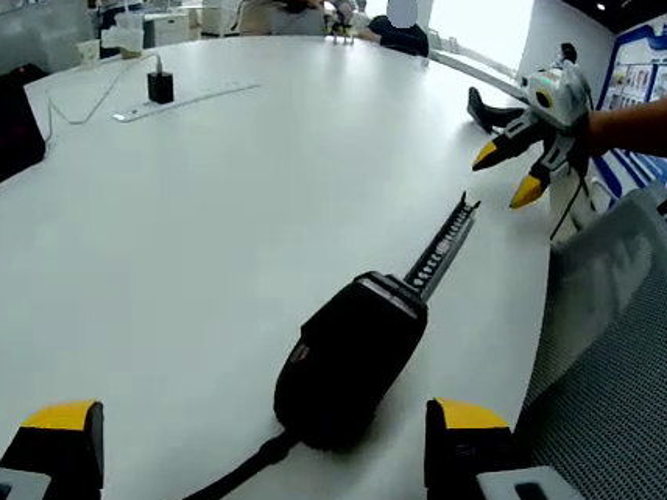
Please determine whether the spot at pixel (x=248, y=94) is closer to the camera than the case at pixel (x=349, y=354). Reply YES or NO. NO
The spot at pixel (x=248, y=94) is how far from the case at pixel (x=349, y=354)? Tell me briefly. approx 58.1 centimetres
Depth of the spot at pixel (x=208, y=33) minus depth of the spot at pixel (x=490, y=45)? Answer in a sentence. The gap is 62.5 centimetres.
How far off is the spot at pixel (x=201, y=225) from whoever took this picture? Tell me briefly. Approximately 28.1 centimetres.
Tell me how far it is between the spot at pixel (x=208, y=33) and the spot at pixel (x=490, y=45). Tell me briefly. Roughly 441.2 centimetres in a straight line.
Tell me if the spot at pixel (x=206, y=418) is farther away than the spot at pixel (x=377, y=73). Reply YES or NO. NO
How far does the spot at pixel (x=8, y=256) lie from the point of view of this shot? Tell me briefly. Somewhere near 19.3 centimetres.
Tell me the distance between the spot at pixel (x=8, y=256) and the spot at pixel (x=201, y=225). Tell me briefly. Estimated: 19.9 centimetres.
